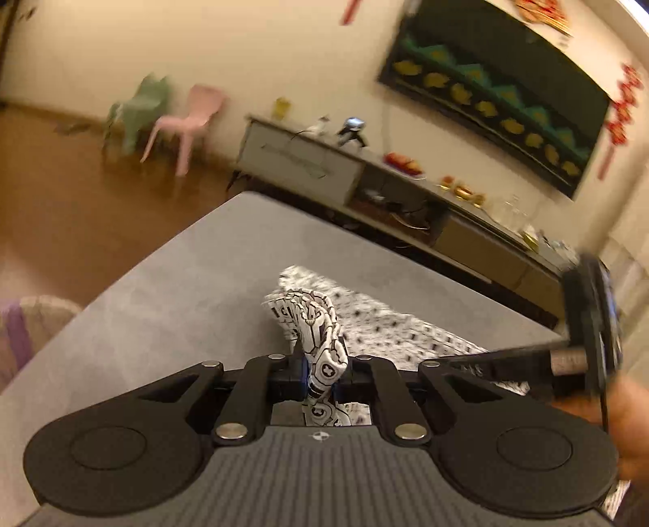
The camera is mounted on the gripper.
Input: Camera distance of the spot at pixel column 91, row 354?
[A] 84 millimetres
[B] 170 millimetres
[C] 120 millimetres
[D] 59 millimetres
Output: [B]
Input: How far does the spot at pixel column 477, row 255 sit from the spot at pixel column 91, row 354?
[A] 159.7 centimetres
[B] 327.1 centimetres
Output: [A]
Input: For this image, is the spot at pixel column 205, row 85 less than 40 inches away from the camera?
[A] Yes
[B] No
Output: [B]
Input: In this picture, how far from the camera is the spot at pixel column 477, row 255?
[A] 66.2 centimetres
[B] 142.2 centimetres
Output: [B]
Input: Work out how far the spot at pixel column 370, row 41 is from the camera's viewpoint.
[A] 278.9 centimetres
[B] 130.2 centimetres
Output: [B]
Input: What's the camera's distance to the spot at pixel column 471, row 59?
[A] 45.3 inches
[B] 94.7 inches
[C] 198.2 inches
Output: [A]
